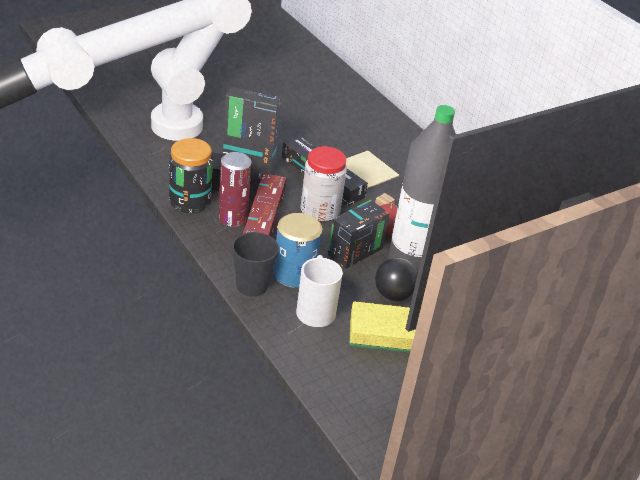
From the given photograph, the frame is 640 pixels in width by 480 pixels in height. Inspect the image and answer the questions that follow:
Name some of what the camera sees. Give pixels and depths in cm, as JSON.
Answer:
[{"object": "box", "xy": [252, 128], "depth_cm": 175.3}, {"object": "sponge", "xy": [380, 327], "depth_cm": 149.8}]

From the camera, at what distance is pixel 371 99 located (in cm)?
210.1

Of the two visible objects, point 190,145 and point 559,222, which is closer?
point 559,222

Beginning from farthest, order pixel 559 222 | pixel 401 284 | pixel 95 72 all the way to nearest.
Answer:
pixel 95 72 → pixel 401 284 → pixel 559 222

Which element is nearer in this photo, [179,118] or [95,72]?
[179,118]

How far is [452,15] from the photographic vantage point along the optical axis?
1.996m

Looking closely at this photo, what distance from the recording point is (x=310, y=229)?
1.548 m

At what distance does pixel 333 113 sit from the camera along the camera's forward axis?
203.9 centimetres

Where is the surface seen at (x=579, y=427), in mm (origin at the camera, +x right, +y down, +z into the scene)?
(400, 289, 1452)

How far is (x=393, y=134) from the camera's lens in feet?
6.562

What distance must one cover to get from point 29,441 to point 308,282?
106.4cm

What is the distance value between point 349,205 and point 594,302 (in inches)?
26.06

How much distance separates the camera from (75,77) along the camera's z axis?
1.682 m

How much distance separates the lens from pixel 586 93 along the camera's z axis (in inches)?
68.26

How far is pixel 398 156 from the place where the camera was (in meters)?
1.938

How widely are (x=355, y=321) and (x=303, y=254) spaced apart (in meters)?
0.142

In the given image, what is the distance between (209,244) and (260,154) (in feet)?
0.739

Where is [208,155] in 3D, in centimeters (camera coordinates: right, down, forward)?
(-19.7, -14.9, 166.3)
